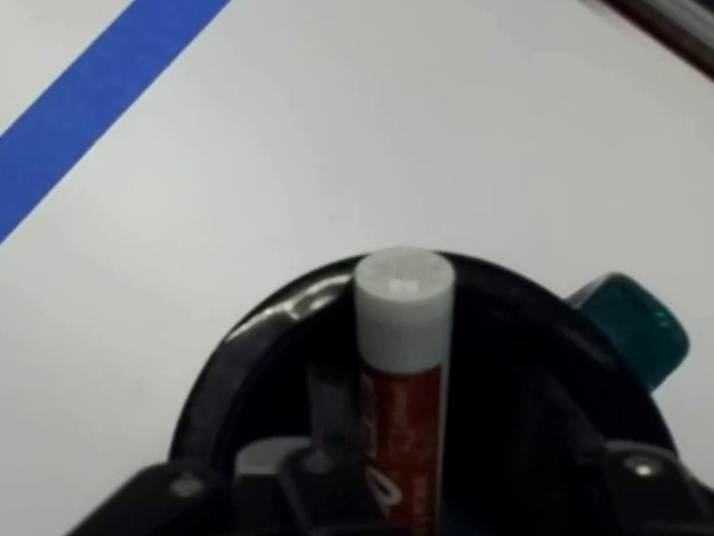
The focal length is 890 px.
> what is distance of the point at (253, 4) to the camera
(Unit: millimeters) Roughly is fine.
299
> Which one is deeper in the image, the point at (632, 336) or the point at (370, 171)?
point at (370, 171)
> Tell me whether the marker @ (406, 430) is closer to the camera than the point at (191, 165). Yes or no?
Yes.
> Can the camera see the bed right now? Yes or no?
No.
